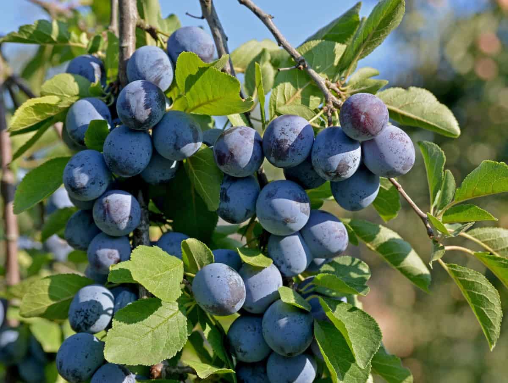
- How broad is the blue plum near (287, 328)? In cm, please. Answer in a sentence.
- For the blue plum near (287, 328), the width is 2.8 centimetres.
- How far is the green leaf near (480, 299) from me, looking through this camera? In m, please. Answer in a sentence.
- The z-distance from the camera to the green leaf near (480, 299) is 0.444 metres.
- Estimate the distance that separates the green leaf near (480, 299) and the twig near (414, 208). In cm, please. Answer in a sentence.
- The estimated distance from the twig near (414, 208) to the green leaf near (480, 299) is 6.6 centimetres.
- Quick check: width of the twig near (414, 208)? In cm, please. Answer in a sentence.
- A grasp on the twig near (414, 208) requires a jaw opening of about 0.3 centimetres.
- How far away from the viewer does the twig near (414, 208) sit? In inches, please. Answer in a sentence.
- Measured from the camera, the twig near (414, 208) is 17.2 inches away.
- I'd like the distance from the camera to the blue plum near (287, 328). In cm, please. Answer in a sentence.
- The camera is separated from the blue plum near (287, 328) by 41.0 centimetres.
